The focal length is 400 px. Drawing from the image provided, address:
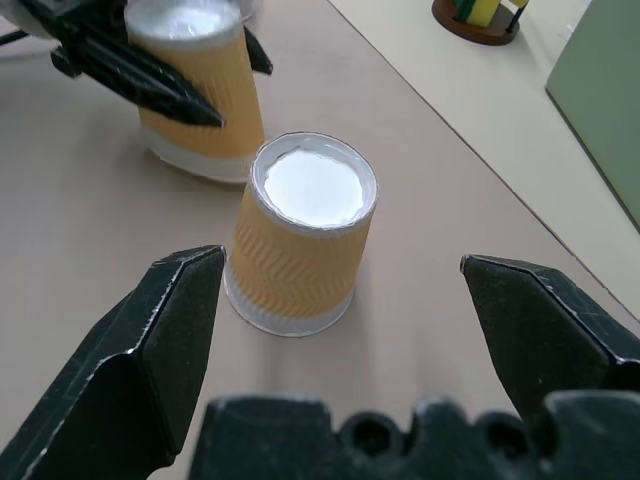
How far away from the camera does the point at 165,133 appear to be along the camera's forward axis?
0.743ft

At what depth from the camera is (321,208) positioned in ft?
0.54

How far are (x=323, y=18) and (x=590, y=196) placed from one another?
0.33 meters

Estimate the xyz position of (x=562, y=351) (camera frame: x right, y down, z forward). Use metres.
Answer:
(0.042, 0.019, 0.067)

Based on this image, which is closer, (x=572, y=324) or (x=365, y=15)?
(x=572, y=324)

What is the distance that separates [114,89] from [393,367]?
0.681ft

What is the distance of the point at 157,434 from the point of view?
0.07 metres

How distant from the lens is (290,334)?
0.687ft

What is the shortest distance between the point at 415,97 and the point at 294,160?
250 millimetres

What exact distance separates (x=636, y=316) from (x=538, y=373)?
10.51 inches

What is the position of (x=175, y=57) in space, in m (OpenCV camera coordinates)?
(-0.069, -0.091, 0.195)

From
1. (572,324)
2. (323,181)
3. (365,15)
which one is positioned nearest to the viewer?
(572,324)

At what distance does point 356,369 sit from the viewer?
0.21 m

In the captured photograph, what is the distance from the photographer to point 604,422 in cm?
5.2

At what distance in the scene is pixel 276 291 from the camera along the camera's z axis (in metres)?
0.19

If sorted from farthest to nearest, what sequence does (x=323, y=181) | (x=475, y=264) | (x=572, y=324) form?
(x=323, y=181), (x=475, y=264), (x=572, y=324)

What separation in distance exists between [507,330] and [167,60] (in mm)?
195

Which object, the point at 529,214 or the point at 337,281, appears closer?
the point at 337,281

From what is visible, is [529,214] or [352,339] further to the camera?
[529,214]

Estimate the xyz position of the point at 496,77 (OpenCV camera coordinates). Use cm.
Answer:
(20.2, -18.1, 43.6)

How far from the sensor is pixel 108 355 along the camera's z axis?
5.7cm

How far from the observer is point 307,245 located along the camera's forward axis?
16.4 centimetres

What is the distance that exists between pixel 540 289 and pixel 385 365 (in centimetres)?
15.1
